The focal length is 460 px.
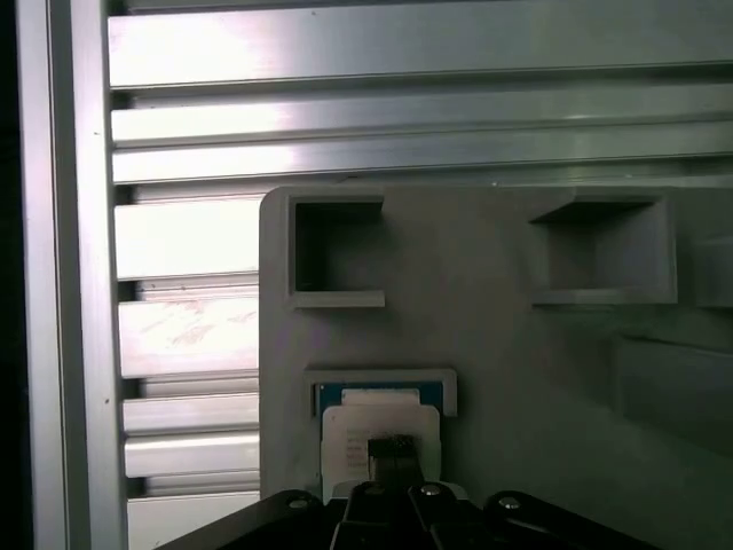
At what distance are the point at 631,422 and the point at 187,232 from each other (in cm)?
19.6

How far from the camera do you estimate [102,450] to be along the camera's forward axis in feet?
0.598

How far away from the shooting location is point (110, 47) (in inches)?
7.39

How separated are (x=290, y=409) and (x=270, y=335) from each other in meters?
0.030

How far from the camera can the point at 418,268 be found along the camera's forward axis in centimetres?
18.1

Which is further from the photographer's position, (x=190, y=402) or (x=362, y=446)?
(x=190, y=402)

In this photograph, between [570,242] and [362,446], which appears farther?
[570,242]

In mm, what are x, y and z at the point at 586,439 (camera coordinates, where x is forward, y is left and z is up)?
(181, -89, -64)

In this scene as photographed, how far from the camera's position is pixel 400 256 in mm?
181

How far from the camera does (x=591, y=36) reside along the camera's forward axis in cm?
19.2

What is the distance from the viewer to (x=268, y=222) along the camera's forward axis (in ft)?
0.598

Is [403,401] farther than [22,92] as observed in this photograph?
No

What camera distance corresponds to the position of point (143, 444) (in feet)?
0.601

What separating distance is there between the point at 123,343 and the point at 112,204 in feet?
0.188

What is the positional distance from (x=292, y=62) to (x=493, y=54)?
0.085 m

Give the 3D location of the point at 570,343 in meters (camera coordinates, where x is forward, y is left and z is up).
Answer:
(0.181, -0.083, -0.025)

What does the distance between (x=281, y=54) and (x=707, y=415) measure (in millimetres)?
201

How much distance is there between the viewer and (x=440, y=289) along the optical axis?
0.181 meters

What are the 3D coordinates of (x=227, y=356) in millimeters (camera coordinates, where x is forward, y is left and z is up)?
(185, 56, -31)

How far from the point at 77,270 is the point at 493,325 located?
170 millimetres

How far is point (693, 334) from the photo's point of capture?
183 mm
